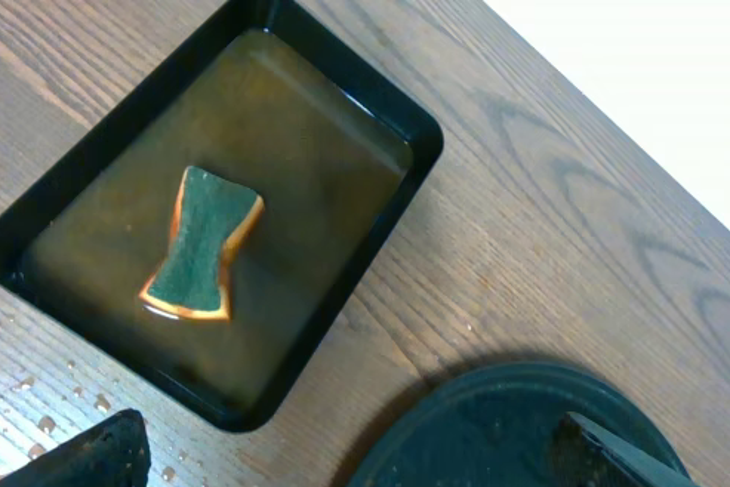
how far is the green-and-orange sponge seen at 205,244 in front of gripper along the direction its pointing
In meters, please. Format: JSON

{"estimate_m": 0.206}

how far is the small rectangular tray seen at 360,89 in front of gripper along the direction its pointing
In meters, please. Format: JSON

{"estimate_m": 0.329}

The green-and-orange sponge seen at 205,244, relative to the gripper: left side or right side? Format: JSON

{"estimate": "left"}

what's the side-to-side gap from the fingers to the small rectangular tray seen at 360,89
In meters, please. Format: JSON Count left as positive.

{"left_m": -0.009}

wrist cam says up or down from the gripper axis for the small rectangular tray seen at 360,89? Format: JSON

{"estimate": "up"}

